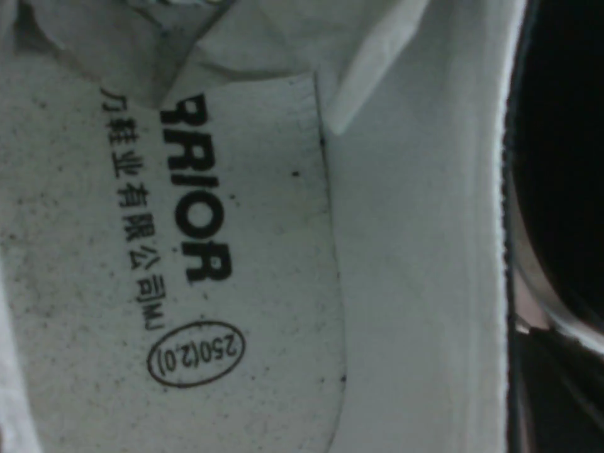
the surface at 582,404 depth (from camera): 3.6 in
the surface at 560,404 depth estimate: 3.6 in
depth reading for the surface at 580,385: 3.7 in
